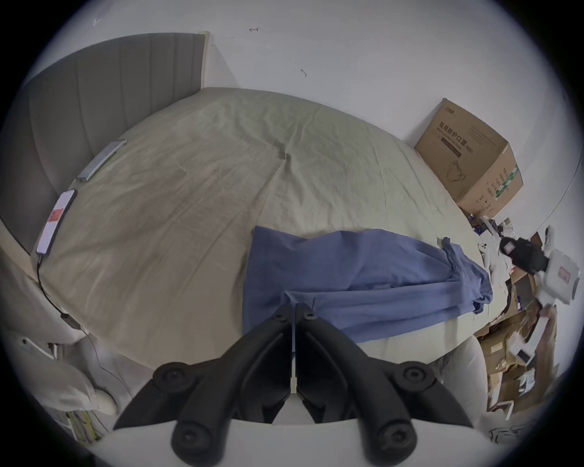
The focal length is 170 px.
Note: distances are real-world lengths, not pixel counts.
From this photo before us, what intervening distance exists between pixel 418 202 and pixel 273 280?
19.84 inches

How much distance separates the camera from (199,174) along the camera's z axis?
10.58 inches

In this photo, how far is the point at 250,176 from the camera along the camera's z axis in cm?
29.5

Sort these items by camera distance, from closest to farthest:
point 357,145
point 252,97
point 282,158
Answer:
point 282,158
point 357,145
point 252,97

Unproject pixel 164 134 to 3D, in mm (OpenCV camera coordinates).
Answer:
(-339, -265, 326)

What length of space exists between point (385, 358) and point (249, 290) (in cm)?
20.5

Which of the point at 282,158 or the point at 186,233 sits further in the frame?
the point at 282,158

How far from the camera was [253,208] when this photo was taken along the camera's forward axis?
0.256 metres

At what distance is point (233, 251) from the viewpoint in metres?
0.209

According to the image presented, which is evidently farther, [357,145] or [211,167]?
[357,145]

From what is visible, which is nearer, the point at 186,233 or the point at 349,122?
the point at 186,233

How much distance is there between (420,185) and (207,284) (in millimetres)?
728

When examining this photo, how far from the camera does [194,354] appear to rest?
0.130 m

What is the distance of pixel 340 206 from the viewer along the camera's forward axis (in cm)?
31.3

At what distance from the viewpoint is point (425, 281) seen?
0.249 meters

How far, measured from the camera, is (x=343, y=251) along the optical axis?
0.750 ft

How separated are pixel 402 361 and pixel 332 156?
469 millimetres

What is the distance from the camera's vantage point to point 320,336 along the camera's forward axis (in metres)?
0.071

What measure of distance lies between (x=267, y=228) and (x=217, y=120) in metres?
0.415

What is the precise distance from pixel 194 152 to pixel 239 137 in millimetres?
118

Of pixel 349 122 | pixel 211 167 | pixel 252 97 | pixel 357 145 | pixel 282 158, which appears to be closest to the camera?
pixel 211 167

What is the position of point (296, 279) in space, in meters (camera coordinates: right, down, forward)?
(0.005, 0.051, 0.194)

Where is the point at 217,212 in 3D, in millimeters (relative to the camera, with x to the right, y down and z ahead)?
(-108, -31, 235)
